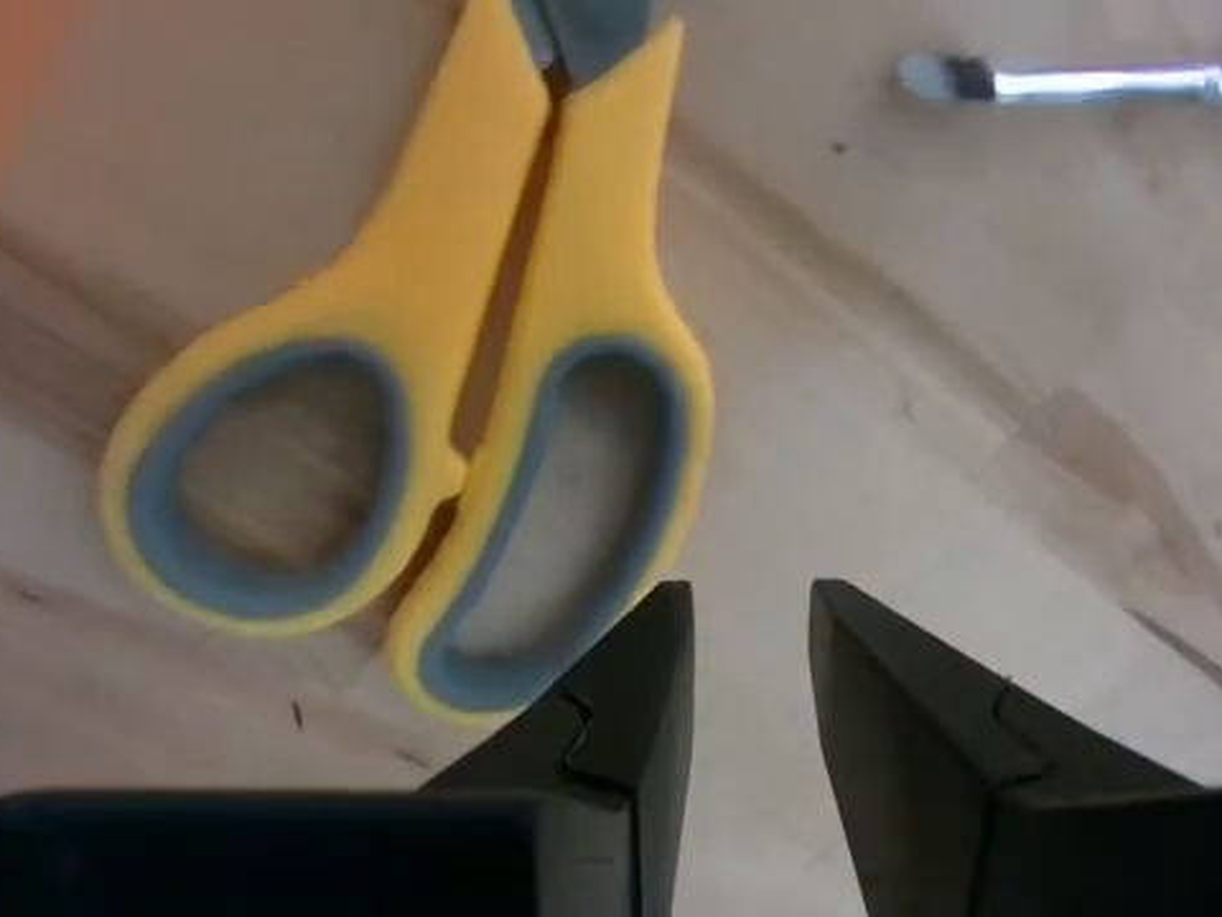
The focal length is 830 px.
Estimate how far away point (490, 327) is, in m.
0.105
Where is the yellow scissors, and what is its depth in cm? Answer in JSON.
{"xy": [388, 309], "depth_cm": 9.8}
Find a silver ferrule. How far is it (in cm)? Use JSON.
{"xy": [1220, 85], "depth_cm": 11.5}
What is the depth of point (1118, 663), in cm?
16.7
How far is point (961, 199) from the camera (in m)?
0.117
